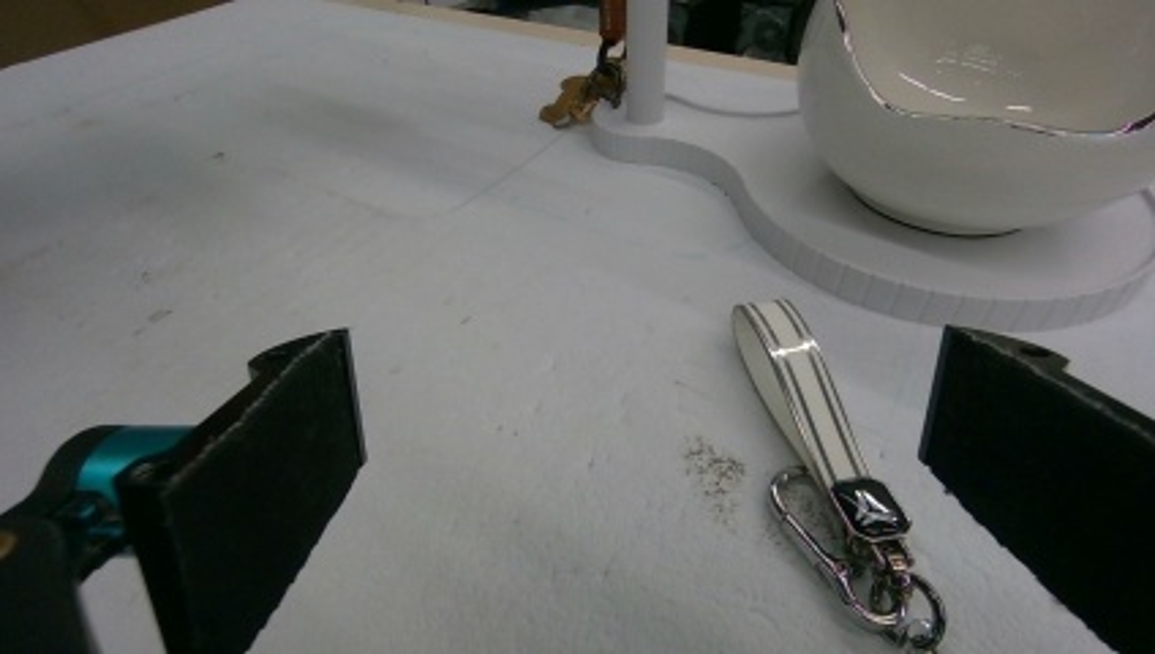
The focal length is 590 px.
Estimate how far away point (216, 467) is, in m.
0.063
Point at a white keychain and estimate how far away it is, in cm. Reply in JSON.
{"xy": [774, 341], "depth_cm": 18.4}
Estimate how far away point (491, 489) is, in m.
0.172
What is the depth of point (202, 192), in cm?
31.0
